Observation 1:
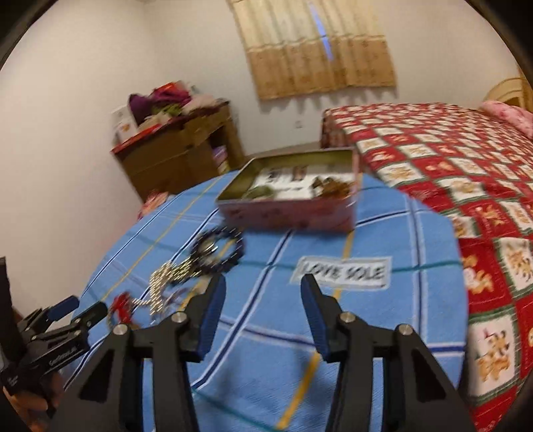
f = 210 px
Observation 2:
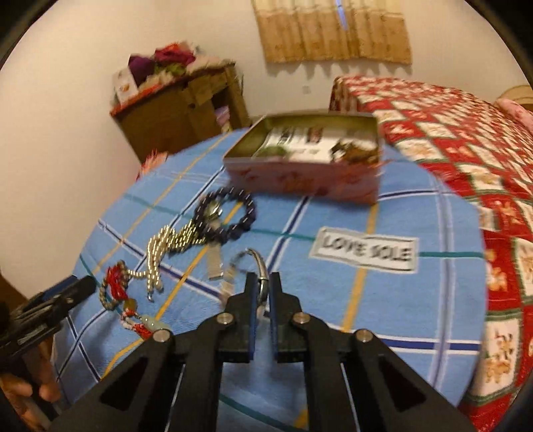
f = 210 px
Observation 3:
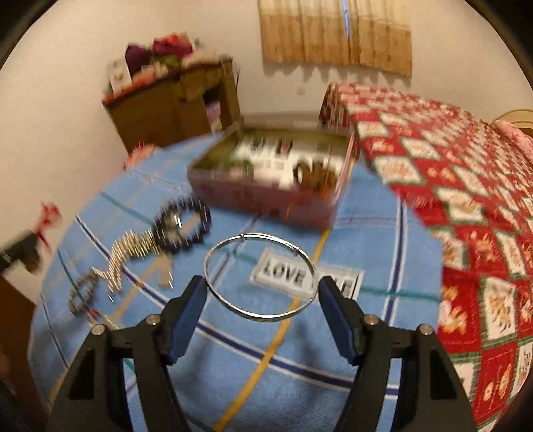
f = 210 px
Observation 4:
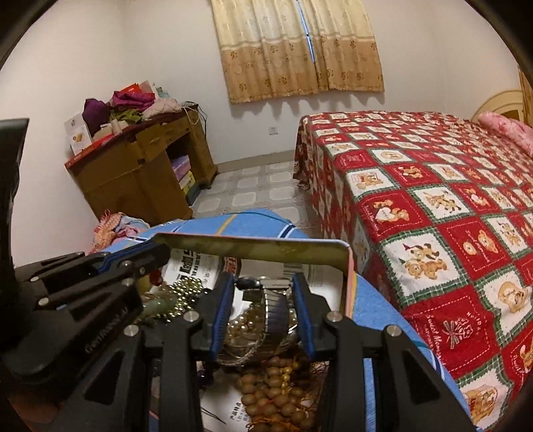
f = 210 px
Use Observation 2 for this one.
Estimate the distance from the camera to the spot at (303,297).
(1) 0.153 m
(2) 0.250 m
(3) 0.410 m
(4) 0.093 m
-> 1
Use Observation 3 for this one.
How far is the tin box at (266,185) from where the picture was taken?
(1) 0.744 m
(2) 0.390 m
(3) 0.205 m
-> 3
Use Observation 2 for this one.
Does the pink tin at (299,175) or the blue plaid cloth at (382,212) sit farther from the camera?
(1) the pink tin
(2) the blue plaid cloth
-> 1
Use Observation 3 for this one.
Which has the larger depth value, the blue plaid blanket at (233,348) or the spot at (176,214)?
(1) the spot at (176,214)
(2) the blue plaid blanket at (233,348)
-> 1
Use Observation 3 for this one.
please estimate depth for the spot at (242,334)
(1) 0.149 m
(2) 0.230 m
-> 1
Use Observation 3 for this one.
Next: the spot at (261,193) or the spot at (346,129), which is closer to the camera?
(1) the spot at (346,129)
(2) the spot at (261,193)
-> 2
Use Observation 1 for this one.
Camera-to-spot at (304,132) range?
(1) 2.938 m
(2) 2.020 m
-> 2
